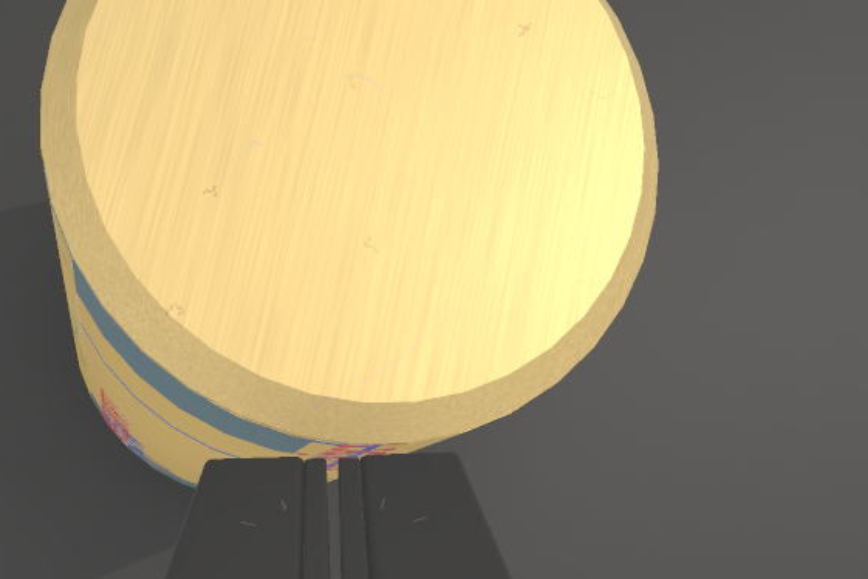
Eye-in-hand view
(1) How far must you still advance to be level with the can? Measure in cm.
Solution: Around 2.4 centimeters forward.
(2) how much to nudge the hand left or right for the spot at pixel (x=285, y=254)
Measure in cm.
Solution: Best guess: 0.5 centimeters to the left.
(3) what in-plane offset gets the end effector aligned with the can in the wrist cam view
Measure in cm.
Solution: Shift 0.1 centimeters to the right and 2.4 centimeters up.
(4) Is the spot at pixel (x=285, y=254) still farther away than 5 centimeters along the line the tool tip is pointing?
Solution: No.
